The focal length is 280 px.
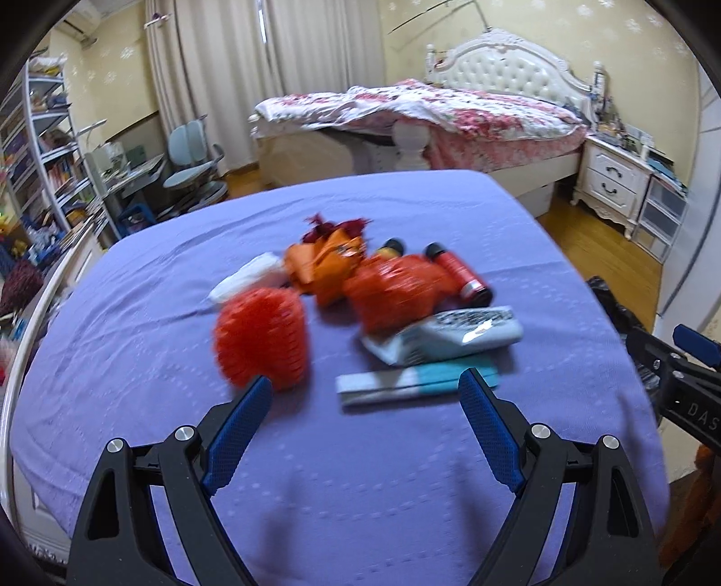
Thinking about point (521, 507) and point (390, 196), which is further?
point (390, 196)

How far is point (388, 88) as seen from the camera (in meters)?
1.831

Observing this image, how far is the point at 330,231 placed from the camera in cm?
24.4

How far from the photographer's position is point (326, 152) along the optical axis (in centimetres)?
97.7

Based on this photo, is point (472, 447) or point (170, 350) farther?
point (170, 350)

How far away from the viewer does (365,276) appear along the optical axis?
0.161m

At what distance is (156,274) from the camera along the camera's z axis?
0.282 meters

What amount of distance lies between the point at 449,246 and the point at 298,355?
173 mm

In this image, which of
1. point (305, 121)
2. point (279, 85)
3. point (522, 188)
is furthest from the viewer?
point (279, 85)

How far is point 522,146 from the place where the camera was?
850mm

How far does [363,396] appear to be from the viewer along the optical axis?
148mm

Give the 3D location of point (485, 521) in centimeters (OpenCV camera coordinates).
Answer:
(6.1, 10.9, 9.5)

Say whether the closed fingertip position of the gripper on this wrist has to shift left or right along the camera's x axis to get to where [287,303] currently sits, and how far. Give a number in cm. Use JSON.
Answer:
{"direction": "left", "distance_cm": 3.9}

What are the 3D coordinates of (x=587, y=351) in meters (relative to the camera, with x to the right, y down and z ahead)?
(0.162, 0.035, 0.148)

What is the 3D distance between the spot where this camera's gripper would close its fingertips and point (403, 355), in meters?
0.034

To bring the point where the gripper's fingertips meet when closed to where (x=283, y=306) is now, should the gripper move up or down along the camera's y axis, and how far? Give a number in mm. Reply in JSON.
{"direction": "up", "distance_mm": 33}

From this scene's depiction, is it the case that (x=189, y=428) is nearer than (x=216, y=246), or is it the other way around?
(x=189, y=428)

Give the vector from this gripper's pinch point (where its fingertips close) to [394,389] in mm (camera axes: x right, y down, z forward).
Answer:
(18, 13, 17)

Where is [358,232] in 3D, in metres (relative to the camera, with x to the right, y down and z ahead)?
(-0.003, -0.064, 0.245)

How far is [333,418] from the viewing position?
0.149 metres

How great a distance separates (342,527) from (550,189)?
1.808 metres

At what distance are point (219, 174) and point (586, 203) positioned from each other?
3.205 meters

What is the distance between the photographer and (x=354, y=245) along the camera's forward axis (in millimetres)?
209

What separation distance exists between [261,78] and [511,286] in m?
2.957

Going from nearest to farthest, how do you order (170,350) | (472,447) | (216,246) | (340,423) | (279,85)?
(472,447) < (340,423) < (170,350) < (216,246) < (279,85)

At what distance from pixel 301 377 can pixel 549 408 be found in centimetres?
15.7

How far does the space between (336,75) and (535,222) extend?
122.50 inches
